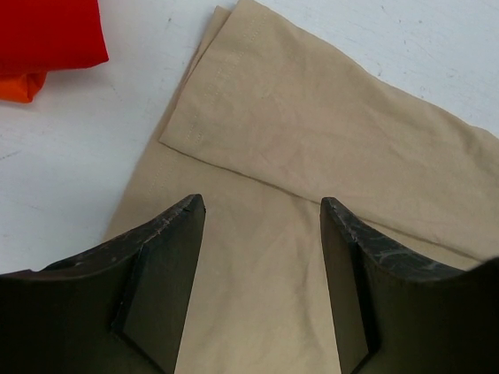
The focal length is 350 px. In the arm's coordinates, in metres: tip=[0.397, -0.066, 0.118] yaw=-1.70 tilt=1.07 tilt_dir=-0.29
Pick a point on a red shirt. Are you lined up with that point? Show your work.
Red shirt: pixel (45, 2)
Where the gripper would land, going straight down: (227, 211)
Gap right in the picture ≈ -0.108 m
Gap up in the picture ≈ 0.107 m
Picture right, in the arm's axes = (cos(yaw), sin(yaw)) = (cos(-1.70), sin(-1.70)) = (-0.129, -0.992)
Picture up, in the arm's axes = (-sin(yaw), cos(yaw)) = (0.992, -0.129)
Move = gap right × picture right + gap up × picture up = -0.108 × (-0.129, -0.992) + 0.107 × (0.992, -0.129) = (0.120, 0.093) m
Goal = tip + move = (0.397, -0.066) + (0.120, 0.093) = (0.517, 0.027) m
Distance to move = √(0.120² + 0.093²) = 0.152 m
Lined up (within 0.02 m)? 0.152 ≥ 0.02, so no
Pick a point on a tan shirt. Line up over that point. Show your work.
Tan shirt: pixel (349, 126)
Where the gripper would land, going straight down: (227, 211)
Gap right in the picture ≈ 0.093 m
Gap up in the picture ≈ 0.067 m
Picture right, in the arm's axes = (cos(yaw), sin(yaw)) = (cos(-1.70), sin(-1.70)) = (-0.129, -0.992)
Picture up, in the arm's axes = (-sin(yaw), cos(yaw)) = (0.992, -0.129)
Move = gap right × picture right + gap up × picture up = 0.093 × (-0.129, -0.992) + 0.067 × (0.992, -0.129) = (0.054, -0.101) m
Goal = tip + move = (0.397, -0.066) + (0.054, -0.101) = (0.451, -0.167) m
Distance to move = √(0.054² + (-0.101)²) = 0.115 m
Already lined up (within 0.02 m)? 0.115 ≥ 0.02, so no
